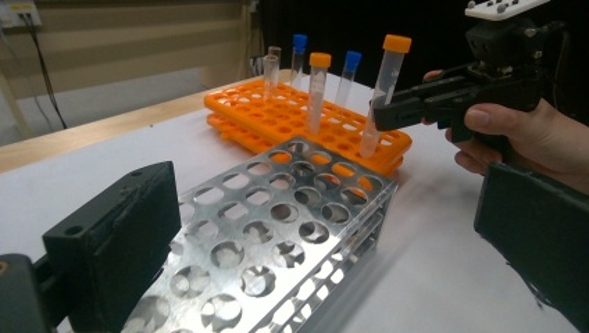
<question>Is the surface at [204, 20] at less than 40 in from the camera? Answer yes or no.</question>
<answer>No</answer>
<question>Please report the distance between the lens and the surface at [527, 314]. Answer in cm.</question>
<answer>Roughly 22.9 cm</answer>
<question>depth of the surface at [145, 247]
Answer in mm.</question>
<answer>Roughly 72 mm</answer>
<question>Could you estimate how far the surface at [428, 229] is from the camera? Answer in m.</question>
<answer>Roughly 0.296 m</answer>
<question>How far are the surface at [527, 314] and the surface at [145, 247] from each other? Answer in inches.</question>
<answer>Roughly 11.1 in</answer>
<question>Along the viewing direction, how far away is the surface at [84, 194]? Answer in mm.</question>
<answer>Roughly 297 mm</answer>
